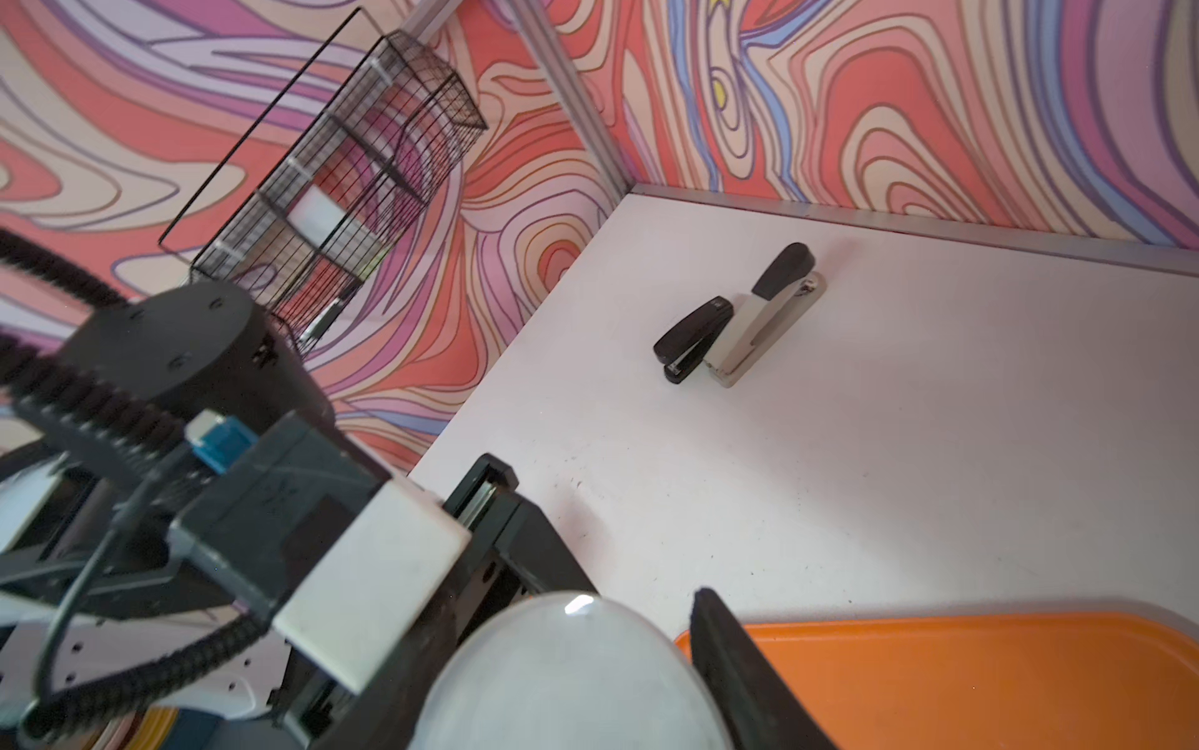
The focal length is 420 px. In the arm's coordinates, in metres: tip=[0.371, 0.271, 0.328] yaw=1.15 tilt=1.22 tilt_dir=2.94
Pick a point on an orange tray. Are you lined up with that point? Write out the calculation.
Orange tray: pixel (1021, 680)
Spot straight below the gripper: (801, 710)
Gap right in the picture ≈ 0.129 m
Gap up in the picture ≈ 0.011 m
Picture right, in the arm's axes = (cos(yaw), sin(yaw)) = (cos(1.15), sin(1.15)) = (0.408, 0.913)
Picture up, in the arm's axes = (-sin(yaw), cos(yaw)) = (-0.913, 0.408)
Move = gap right * picture right + gap up * picture up = 0.129 * (0.408, 0.913) + 0.011 * (-0.913, 0.408) = (0.043, 0.122) m
New position = tip + move = (0.371, 0.271) + (0.043, 0.122) = (0.414, 0.393) m
Length of the move = sqrt(0.043^2 + 0.122^2) = 0.129 m
Lined up (within 0.02 m)? 0.129 >= 0.02, so no
